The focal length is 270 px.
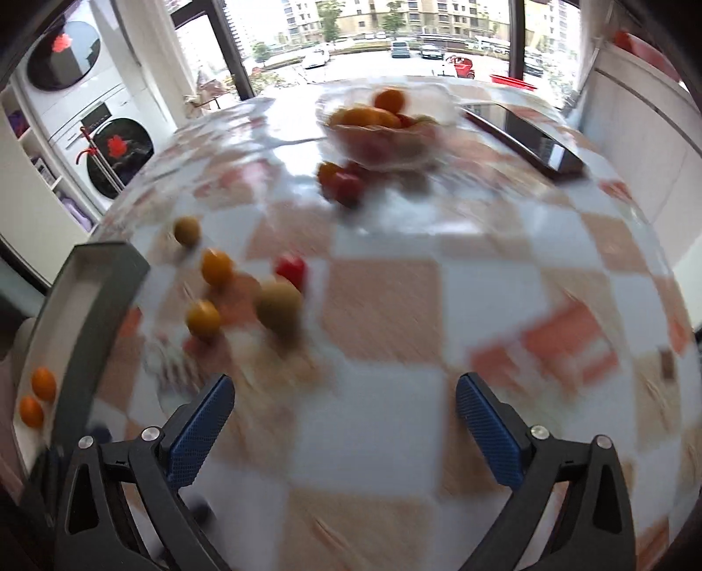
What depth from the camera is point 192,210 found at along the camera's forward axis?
0.234m

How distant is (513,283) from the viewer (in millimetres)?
134

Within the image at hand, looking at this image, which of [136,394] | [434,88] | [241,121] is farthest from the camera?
[241,121]

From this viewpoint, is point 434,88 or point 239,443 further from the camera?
point 434,88

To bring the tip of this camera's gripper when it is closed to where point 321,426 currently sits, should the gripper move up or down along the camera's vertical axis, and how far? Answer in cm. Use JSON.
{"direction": "down", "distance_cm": 2.2}

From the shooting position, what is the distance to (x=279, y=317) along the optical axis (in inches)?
5.15

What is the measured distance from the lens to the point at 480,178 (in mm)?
183

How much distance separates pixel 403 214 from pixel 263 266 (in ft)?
0.328

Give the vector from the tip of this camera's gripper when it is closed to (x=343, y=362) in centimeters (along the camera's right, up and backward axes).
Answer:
(-0.2, 0.6, -0.1)

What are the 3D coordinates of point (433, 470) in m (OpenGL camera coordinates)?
(0.039, -0.074, -0.097)

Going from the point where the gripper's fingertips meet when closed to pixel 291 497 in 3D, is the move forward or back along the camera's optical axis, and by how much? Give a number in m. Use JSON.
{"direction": "back", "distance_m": 0.030}

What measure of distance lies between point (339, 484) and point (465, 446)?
0.059m

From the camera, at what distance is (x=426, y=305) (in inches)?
5.42

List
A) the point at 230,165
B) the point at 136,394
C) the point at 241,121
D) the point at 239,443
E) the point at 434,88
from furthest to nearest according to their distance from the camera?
the point at 241,121
the point at 230,165
the point at 434,88
the point at 136,394
the point at 239,443

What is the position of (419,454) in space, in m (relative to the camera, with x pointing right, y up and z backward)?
(0.033, -0.067, -0.102)

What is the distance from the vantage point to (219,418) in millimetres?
93

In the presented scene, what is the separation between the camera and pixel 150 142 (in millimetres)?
1090

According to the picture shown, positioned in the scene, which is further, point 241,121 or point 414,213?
point 241,121

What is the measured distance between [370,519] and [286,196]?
0.737 ft

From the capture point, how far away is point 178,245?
0.208 m

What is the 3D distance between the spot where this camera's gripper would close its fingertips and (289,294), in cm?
4.8

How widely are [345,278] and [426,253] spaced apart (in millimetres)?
51

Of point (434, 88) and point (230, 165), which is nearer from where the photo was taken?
point (434, 88)

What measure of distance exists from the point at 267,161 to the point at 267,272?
0.509 ft

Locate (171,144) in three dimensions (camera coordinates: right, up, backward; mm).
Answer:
(-359, 323, -407)

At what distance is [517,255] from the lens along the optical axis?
0.142m

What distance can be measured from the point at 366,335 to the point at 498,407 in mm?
74
